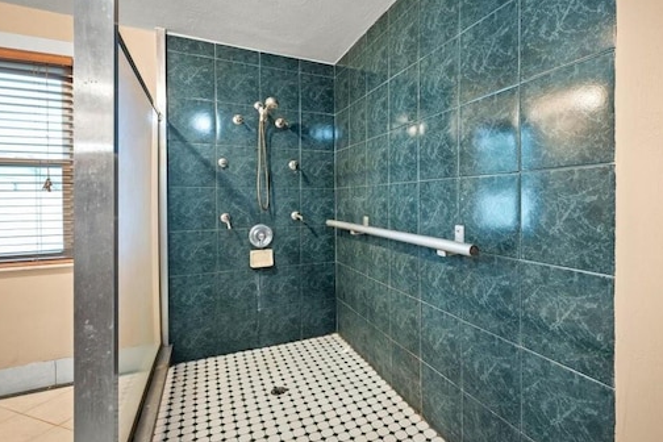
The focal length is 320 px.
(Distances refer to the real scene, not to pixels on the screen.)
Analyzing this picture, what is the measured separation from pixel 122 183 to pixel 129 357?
2.16 ft

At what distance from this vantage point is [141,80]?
1431mm

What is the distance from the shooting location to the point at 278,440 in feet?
4.57

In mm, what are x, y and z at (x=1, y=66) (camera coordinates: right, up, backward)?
(-1688, 814, -1813)

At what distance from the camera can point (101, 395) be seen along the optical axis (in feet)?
2.86

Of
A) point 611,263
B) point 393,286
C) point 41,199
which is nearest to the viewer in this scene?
point 611,263

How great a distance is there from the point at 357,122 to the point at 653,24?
1496 millimetres

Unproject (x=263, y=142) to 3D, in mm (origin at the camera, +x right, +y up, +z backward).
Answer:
(-430, 527, -2157)

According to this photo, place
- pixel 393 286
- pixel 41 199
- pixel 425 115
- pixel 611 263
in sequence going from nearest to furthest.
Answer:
pixel 611 263, pixel 425 115, pixel 393 286, pixel 41 199

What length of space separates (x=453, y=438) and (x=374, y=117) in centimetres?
151

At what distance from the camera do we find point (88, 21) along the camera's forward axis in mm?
793

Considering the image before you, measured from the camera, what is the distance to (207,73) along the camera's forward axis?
2.04 metres

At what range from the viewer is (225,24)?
71.7 inches

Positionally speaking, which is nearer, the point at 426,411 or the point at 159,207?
the point at 426,411

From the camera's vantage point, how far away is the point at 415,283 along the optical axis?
4.78 ft

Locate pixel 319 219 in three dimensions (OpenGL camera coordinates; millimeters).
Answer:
(-70, 25, -2344)

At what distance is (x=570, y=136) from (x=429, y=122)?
0.62 metres

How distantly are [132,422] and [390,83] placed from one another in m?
1.82

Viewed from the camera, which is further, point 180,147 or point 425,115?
point 180,147

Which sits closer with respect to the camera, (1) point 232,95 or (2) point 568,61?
(2) point 568,61

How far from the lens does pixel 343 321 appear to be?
2.28 m

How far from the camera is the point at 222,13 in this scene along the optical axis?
172 cm

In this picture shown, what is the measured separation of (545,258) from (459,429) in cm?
79
